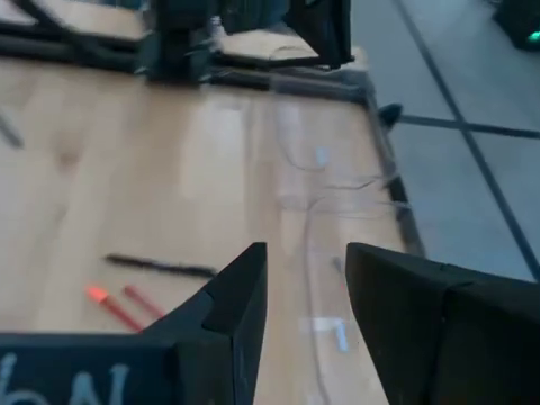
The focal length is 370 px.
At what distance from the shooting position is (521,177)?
7.012 feet

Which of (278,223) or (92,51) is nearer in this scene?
(278,223)

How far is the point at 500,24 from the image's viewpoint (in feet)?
10.480

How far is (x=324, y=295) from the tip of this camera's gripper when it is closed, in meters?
0.393

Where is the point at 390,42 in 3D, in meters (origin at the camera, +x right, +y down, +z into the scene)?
(0.896, -1.188, 2.677)

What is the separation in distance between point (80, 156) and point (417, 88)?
238.3 centimetres

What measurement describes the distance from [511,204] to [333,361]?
1.997m

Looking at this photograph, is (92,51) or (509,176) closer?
(92,51)

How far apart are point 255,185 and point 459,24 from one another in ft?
11.147

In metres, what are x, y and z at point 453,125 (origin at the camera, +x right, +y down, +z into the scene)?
(1.154, -0.485, 2.275)

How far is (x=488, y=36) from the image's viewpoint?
3.087 meters

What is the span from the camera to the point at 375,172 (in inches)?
24.74

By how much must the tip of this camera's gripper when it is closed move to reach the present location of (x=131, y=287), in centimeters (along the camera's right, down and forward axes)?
(-17.5, 8.3, 32.3)

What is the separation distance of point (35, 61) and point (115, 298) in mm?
440

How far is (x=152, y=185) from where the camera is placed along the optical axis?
20.29 inches

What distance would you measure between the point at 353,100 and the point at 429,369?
2.321 ft

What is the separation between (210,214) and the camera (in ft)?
1.679

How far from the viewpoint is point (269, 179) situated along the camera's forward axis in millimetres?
568

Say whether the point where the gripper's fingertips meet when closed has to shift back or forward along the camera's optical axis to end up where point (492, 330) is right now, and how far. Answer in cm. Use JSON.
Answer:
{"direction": "back", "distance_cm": 5.9}

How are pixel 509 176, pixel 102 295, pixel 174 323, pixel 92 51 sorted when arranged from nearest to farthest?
1. pixel 174 323
2. pixel 102 295
3. pixel 92 51
4. pixel 509 176

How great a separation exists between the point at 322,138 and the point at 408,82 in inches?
82.49

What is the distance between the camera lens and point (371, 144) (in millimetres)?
664

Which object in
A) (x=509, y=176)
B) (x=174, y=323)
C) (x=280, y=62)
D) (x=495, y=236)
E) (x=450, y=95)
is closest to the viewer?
(x=174, y=323)

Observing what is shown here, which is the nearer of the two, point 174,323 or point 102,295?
point 174,323

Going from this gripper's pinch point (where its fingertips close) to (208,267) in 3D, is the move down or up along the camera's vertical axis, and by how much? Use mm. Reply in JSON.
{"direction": "down", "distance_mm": 65}

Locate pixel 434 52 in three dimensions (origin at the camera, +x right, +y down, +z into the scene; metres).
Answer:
(1.248, -1.138, 2.736)

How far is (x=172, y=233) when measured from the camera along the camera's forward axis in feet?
1.582
